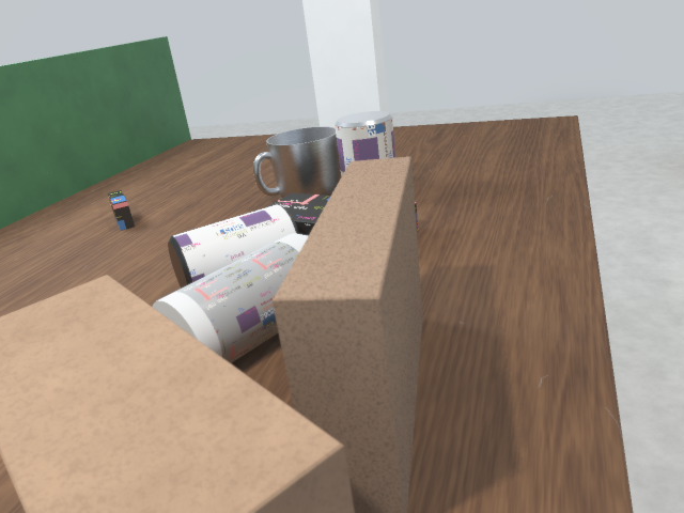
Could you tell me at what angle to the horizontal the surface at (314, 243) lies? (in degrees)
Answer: 0
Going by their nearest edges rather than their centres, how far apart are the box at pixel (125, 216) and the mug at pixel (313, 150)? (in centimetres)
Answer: 18.1
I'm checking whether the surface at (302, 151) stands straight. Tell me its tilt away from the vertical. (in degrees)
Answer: 0
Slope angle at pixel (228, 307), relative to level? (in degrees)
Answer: 51
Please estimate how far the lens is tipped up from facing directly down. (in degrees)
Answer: 65
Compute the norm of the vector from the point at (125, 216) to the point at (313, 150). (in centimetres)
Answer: 28.2
